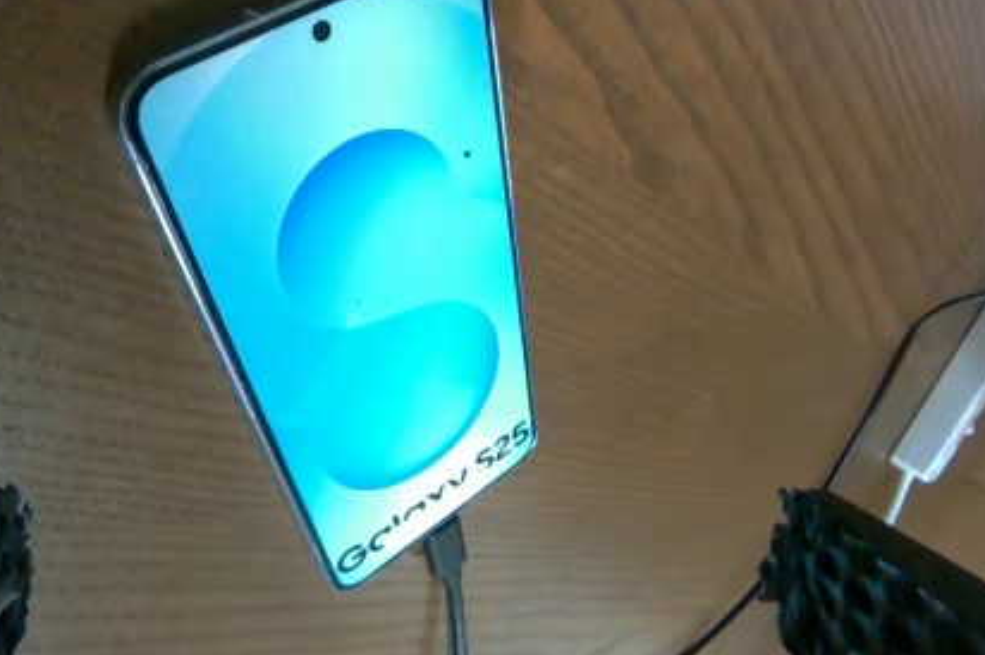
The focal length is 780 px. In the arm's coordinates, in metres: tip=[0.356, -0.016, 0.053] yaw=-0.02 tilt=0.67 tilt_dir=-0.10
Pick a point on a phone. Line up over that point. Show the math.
Phone: at (314, 132)
Spot straight below the gripper: (164, 317)
Offset right in the picture ≈ 0.026 m
Offset up in the picture ≈ 0.032 m
Picture right, in the arm's axes = (cos(yaw), sin(yaw)) = (cos(-0.02), sin(-0.02)) = (1.000, -0.020)
Picture up, in the arm's axes = (-sin(yaw), cos(yaw)) = (0.020, 1.000)
Move = offset right · picture right + offset up · picture up = 0.026 · (1.000, -0.020) + 0.032 · (0.020, 1.000) = (0.027, 0.031) m
Target = tip + move = (0.356, -0.016) + (0.027, 0.031) = (0.383, 0.015) m
Length of the move = √(0.027² + 0.031²) = 0.041 m
Lined up before moving (within 0.02 m)? 0.041 ≥ 0.02, so no
